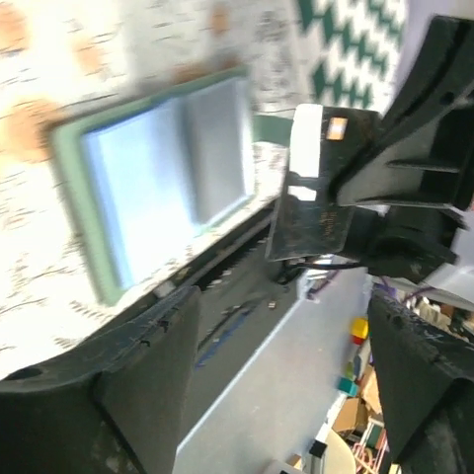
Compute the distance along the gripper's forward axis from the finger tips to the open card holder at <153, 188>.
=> 100 mm
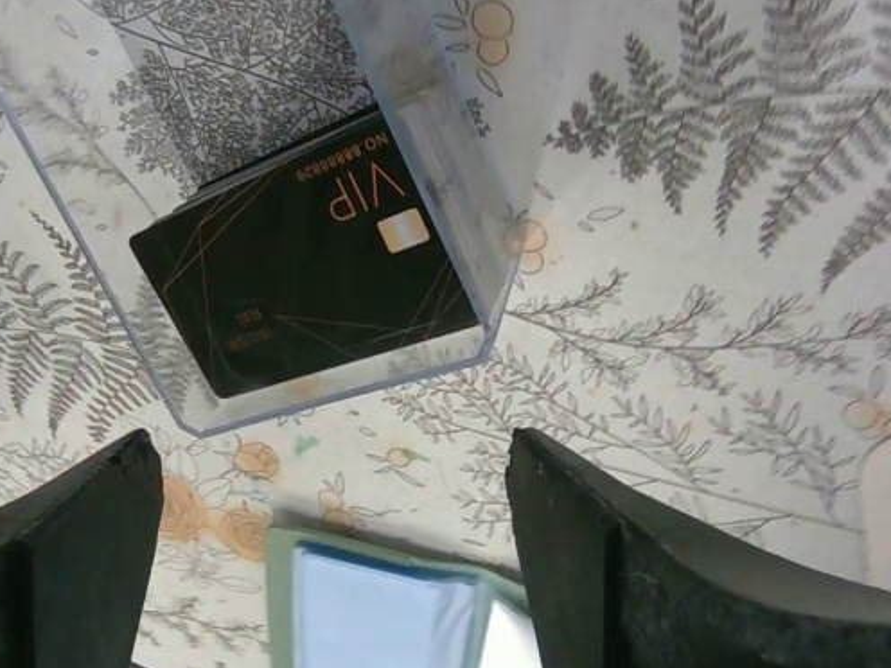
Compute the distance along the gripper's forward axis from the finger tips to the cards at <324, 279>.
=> 59 mm
